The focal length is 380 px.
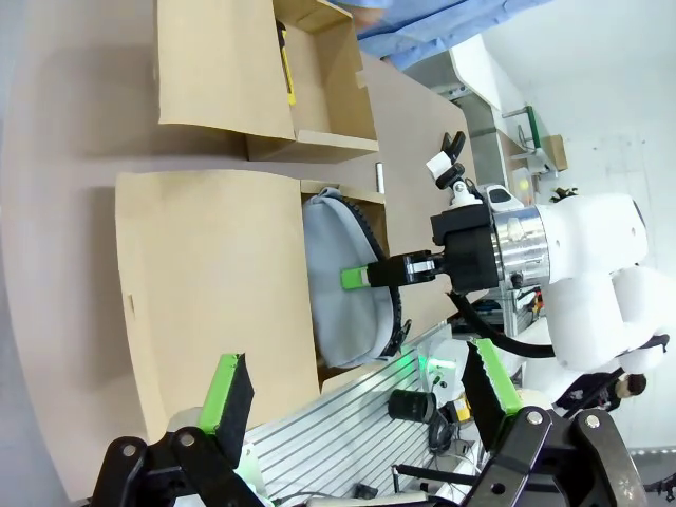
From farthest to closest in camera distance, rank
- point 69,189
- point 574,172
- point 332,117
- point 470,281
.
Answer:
1. point 574,172
2. point 332,117
3. point 470,281
4. point 69,189

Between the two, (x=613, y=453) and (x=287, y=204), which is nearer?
(x=613, y=453)

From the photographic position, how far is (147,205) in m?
0.301

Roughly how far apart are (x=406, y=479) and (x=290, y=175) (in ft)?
2.915

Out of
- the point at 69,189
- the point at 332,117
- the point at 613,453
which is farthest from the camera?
the point at 332,117

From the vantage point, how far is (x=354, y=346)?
1.459 ft

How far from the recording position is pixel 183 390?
0.295 m

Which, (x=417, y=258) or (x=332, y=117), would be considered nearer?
(x=417, y=258)

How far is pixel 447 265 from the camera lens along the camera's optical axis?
38.6cm

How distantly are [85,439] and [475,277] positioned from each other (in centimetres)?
42.5

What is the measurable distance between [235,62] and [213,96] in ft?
0.199

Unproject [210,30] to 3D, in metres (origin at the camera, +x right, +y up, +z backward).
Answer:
(-0.117, 0.211, -0.296)

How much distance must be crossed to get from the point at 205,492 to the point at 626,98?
3314 millimetres

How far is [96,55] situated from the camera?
1.018ft

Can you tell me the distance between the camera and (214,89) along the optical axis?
0.301m

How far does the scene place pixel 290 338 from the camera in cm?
39.0

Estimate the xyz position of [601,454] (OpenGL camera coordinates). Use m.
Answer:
(0.066, -0.049, -0.070)

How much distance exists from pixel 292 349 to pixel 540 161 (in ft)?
7.382

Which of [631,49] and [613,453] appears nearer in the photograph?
[613,453]

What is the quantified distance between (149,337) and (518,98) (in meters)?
2.699

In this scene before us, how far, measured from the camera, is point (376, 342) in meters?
0.431

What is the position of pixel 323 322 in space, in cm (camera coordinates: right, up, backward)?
(-1.7, -7.8, -46.4)

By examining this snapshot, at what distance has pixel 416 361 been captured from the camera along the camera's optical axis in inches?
40.96
